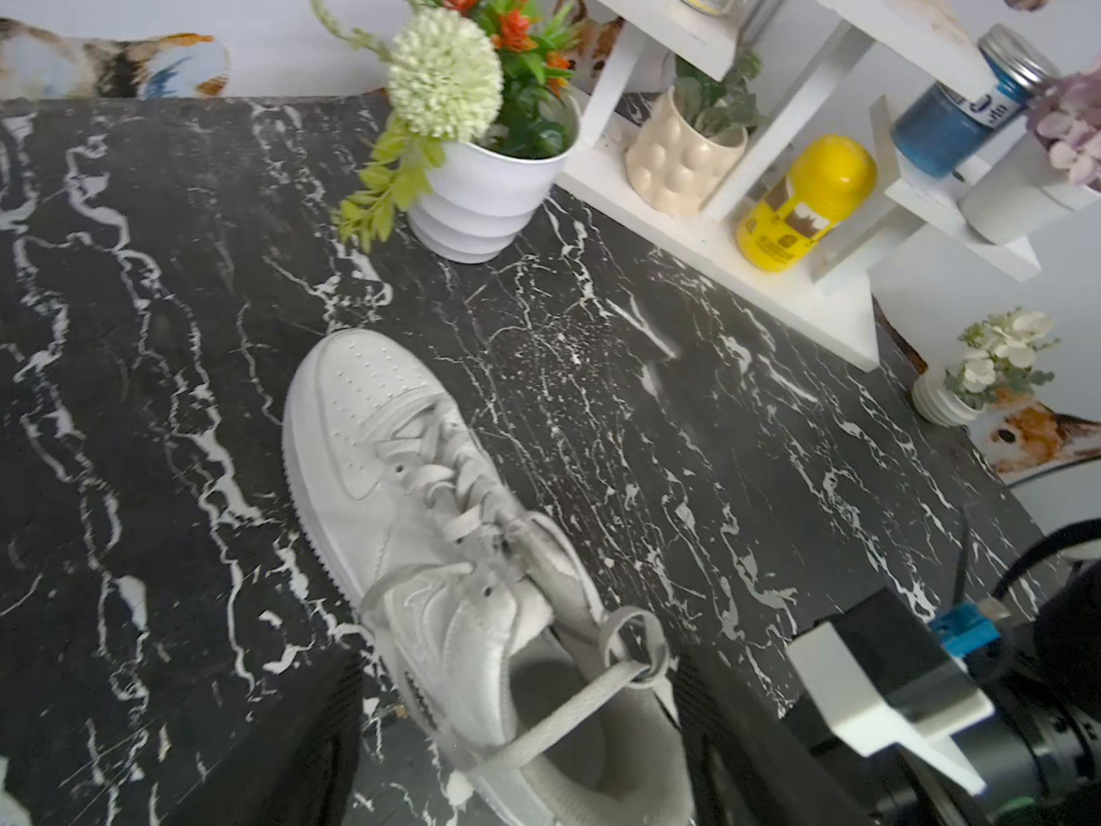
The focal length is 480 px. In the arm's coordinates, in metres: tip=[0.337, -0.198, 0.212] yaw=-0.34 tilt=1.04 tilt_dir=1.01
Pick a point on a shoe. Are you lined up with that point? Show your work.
Shoe: at (462, 579)
Going straight down, the gripper lands at: (409, 686)
Offset right in the picture ~ 0.013 m
Offset up in the picture ~ 0.035 m
Picture right, in the arm's axes = (cos(yaw), sin(yaw)) = (cos(-0.34), sin(-0.34)) = (0.943, -0.333)
Picture up, in the arm's axes = (-sin(yaw), cos(yaw)) = (0.333, 0.943)
Move = offset right * picture right + offset up * picture up = 0.013 * (0.943, -0.333) + 0.035 * (0.333, 0.943) = (0.024, 0.029) m
New position = tip + move = (0.337, -0.198) + (0.024, 0.029) = (0.361, -0.169) m
Distance to move = sqrt(0.024**2 + 0.029**2) = 0.038 m
Lined up (within 0.02 m)? 0.038 >= 0.02, so no
